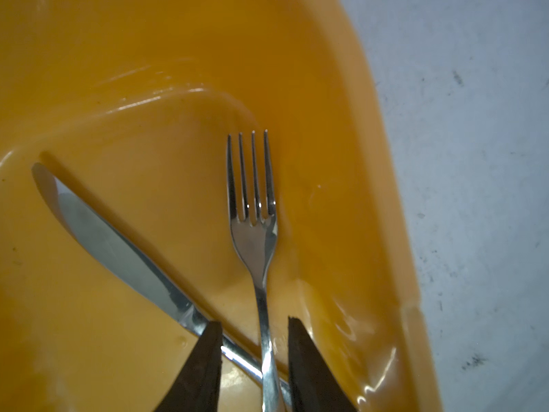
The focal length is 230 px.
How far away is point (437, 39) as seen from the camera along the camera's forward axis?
0.114m

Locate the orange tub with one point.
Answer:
(353,178)

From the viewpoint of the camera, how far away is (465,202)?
0.411 feet

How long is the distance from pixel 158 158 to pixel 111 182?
0.079 feet

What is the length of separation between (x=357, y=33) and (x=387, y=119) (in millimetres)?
39

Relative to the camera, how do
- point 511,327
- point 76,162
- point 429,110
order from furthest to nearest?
point 511,327
point 429,110
point 76,162

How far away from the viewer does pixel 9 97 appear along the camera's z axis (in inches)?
3.10

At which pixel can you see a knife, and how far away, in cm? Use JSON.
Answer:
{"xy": [118, 250], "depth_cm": 10.0}

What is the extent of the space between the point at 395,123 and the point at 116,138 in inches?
5.10

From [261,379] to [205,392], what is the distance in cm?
6.1

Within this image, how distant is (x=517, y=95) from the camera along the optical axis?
0.122 meters

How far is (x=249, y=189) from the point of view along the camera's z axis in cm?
10.5

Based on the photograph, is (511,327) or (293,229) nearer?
(293,229)

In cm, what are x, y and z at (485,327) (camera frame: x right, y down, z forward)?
(11.0, 6.0, 13.6)

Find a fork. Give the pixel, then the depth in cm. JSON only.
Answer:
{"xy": [252, 246], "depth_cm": 10.8}

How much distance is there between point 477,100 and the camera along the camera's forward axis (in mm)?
120

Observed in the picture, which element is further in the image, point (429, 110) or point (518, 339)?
point (518, 339)

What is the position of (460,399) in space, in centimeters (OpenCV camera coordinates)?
(10.0, 9.9, 14.0)

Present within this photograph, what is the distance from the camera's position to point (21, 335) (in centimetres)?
9.8

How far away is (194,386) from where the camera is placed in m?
0.062
